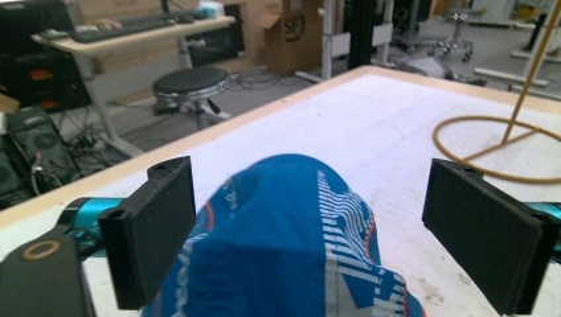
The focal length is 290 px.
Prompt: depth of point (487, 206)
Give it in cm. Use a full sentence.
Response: Along the camera's viewing axis, point (487, 206) is 7.2 cm out.

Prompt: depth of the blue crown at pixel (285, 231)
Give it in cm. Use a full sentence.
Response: Along the camera's viewing axis, the blue crown at pixel (285, 231) is 12.1 cm out.

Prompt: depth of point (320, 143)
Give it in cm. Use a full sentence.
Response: Along the camera's viewing axis, point (320, 143) is 40.0 cm out.

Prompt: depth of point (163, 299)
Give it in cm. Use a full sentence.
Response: Along the camera's viewing axis, point (163, 299) is 11.7 cm out.

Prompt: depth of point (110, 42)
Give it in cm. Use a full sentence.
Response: Along the camera's viewing axis, point (110, 42) is 113.3 cm out.

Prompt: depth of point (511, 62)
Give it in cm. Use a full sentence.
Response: Along the camera's viewing axis, point (511, 62) is 264.8 cm out.

